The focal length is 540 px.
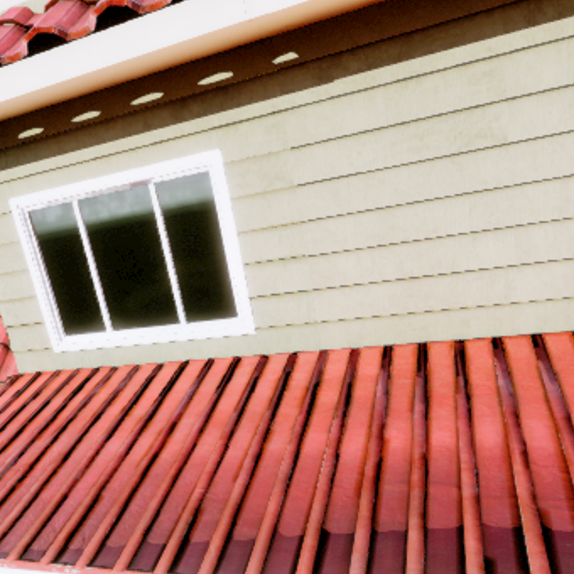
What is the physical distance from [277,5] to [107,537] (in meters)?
3.11

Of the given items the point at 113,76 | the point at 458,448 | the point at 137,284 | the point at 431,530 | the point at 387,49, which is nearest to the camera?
the point at 431,530

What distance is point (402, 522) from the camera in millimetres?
2482

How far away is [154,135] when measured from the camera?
13.4 feet

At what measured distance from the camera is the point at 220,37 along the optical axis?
138 inches

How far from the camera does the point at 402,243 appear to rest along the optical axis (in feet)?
12.5

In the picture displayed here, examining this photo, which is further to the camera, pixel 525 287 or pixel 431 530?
pixel 525 287

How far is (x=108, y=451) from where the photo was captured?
3.48 metres

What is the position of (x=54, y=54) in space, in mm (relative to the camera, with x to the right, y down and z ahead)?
(-1548, -1511, 3631)

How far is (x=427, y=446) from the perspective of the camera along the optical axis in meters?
2.92

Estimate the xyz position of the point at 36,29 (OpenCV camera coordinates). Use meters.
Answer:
(-1.63, -1.63, 3.54)

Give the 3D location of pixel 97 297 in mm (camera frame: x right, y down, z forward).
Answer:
(-1677, 111, 4614)

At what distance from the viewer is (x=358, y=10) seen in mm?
3593

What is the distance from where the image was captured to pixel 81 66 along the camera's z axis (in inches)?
142

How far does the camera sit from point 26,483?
3341mm

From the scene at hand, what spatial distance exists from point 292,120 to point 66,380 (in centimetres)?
288

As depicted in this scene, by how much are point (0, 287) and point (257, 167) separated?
270cm

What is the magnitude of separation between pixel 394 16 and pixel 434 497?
2.80 m

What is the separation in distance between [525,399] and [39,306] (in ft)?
13.0

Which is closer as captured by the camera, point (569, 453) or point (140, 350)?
point (569, 453)

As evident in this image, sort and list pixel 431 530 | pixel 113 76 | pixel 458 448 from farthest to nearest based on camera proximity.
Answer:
pixel 113 76, pixel 458 448, pixel 431 530

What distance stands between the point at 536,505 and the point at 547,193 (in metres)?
1.96

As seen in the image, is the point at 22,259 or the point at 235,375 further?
the point at 22,259
